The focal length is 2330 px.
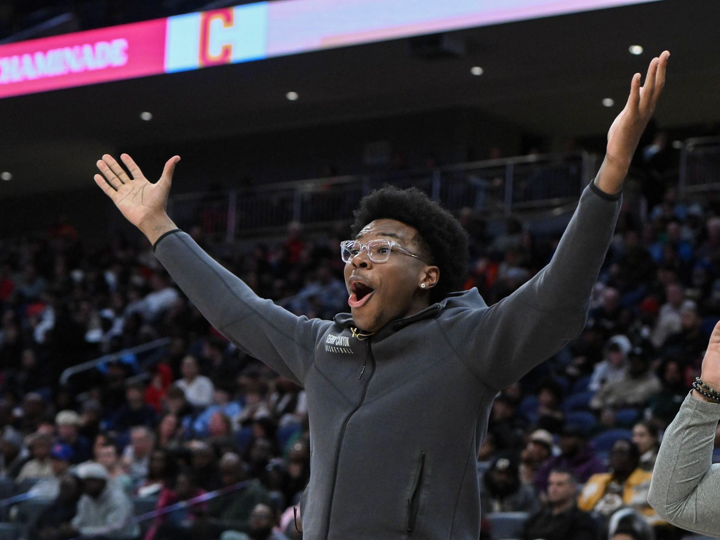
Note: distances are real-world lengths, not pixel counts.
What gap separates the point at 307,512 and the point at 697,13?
16672mm

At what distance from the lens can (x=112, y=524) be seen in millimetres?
15830

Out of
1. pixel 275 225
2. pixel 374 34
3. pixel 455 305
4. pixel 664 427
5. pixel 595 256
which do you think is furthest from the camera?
pixel 275 225

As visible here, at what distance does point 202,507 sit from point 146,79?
13159mm

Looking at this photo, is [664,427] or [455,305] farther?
[664,427]

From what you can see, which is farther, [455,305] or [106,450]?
[106,450]

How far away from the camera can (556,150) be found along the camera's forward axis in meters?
33.1

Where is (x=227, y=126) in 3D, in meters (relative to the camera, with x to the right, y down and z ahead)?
(-1.88, -2.04, 33.12)

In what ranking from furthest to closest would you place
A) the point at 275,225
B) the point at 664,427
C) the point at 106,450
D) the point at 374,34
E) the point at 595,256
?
the point at 275,225
the point at 374,34
the point at 106,450
the point at 664,427
the point at 595,256

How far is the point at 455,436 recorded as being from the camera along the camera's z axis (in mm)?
4825

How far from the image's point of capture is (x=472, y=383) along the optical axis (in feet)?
16.0

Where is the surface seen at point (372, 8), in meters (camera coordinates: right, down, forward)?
(0.13, -2.58, 22.97)

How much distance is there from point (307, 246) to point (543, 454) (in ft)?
42.2

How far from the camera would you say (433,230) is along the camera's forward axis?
5.34m

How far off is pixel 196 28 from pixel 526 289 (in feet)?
67.8

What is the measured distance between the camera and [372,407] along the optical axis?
4.92m

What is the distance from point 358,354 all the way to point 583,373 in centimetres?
1332

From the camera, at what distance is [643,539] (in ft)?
33.3

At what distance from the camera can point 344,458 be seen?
4.88 meters

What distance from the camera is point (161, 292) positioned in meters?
26.8

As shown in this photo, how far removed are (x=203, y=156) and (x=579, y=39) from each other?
12.4 m

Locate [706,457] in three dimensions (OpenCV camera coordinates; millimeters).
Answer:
(727, 392, 4881)

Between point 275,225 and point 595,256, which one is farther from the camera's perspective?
point 275,225
